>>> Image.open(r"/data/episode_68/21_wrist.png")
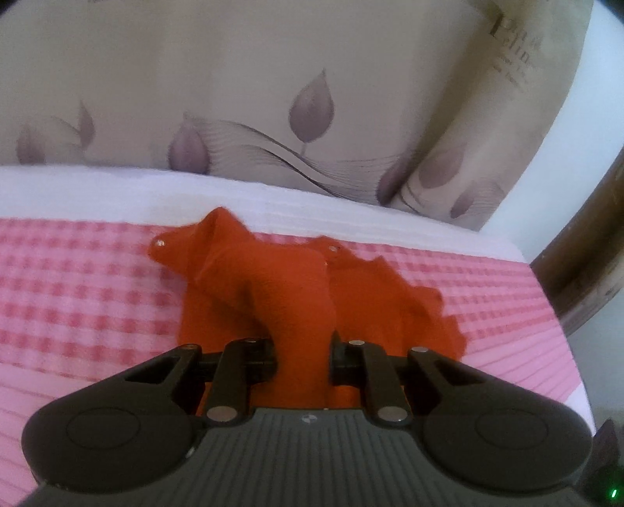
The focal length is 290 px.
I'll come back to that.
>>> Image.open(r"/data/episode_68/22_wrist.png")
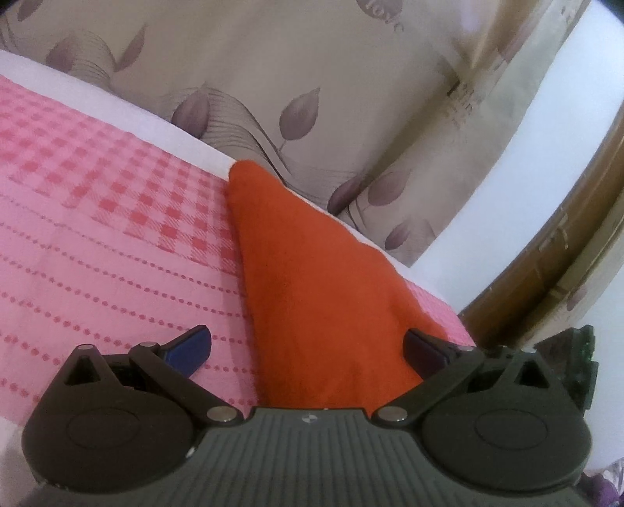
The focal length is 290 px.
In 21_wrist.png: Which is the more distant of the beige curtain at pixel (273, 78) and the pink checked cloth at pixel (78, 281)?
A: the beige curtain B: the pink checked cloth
A
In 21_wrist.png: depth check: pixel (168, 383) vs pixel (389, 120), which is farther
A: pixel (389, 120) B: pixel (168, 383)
A
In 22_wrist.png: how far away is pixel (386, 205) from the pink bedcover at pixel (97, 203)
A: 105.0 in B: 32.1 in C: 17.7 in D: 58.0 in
C
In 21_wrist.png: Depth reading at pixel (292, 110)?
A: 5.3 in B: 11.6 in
B
